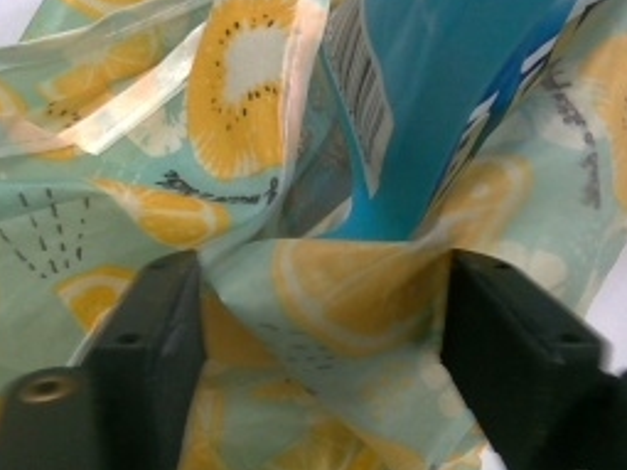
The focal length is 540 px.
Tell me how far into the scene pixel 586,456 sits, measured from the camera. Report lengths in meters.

0.070 meters

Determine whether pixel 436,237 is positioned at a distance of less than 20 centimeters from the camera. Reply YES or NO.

YES

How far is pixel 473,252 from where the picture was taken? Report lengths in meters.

0.095 meters

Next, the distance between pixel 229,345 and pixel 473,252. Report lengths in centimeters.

4.8 centimeters

